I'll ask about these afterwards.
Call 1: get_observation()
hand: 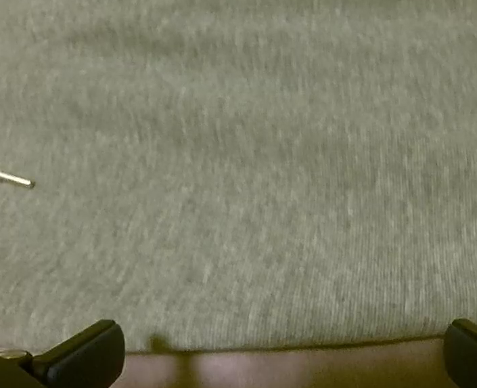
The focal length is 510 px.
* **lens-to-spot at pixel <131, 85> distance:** 27.3 centimeters.
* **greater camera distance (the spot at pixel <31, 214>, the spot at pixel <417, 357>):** The spot at pixel <31, 214>.
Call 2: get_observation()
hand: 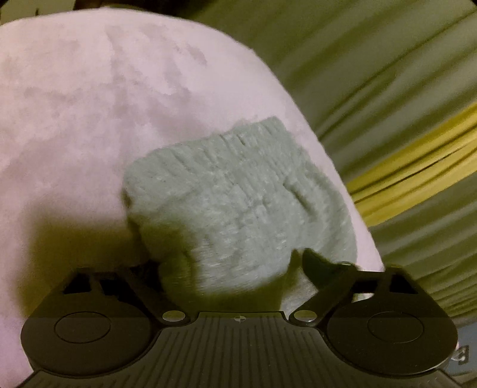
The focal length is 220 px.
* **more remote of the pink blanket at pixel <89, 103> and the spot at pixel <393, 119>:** The spot at pixel <393, 119>.
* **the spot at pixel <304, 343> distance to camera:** 4.9 centimeters.
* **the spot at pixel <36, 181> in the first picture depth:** 25.0 centimeters.
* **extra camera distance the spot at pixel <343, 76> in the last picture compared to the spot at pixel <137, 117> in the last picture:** 66.4 centimeters.
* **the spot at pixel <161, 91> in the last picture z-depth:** 18.8 centimeters.
